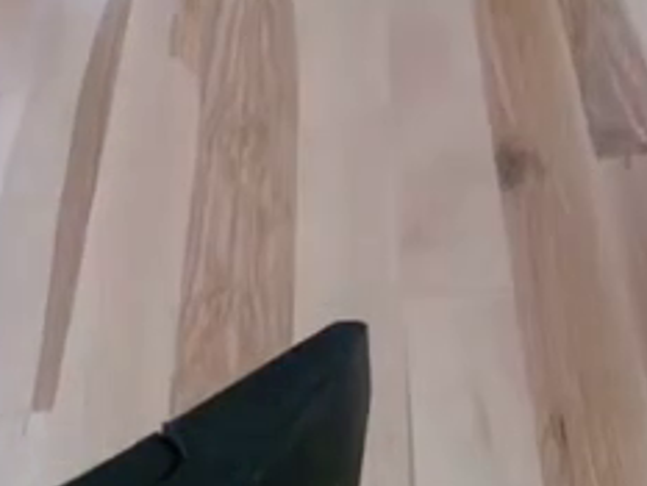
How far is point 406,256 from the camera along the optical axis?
14.64 inches

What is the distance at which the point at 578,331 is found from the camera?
0.34 meters

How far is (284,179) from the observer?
1.339ft

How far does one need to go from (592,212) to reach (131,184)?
20.5 cm

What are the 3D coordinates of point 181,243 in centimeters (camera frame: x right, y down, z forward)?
(-5.8, 0.0, 39.8)

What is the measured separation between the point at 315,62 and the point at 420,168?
88mm

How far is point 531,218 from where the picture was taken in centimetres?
37.0

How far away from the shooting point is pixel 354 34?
1.488ft

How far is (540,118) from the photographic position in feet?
1.31

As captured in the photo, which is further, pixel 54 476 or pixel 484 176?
pixel 484 176

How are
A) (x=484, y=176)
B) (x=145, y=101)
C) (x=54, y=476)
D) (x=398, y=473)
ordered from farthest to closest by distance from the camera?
(x=145, y=101)
(x=484, y=176)
(x=54, y=476)
(x=398, y=473)

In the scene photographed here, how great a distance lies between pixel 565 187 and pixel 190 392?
0.17 m

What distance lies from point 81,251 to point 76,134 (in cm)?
6.9

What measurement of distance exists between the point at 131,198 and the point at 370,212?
0.11 meters

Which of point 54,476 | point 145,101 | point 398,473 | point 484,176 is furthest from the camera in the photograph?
point 145,101

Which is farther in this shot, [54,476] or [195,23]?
[195,23]

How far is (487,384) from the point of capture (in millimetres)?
332

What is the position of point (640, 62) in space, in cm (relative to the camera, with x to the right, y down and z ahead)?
(15.1, -8.6, 40.8)

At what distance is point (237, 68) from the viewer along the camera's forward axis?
0.46 meters

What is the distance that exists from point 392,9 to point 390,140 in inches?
3.49

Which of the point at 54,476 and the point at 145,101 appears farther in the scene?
the point at 145,101

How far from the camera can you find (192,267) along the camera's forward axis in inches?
15.38

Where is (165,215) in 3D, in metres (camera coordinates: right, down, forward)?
(-0.066, -0.012, 0.409)
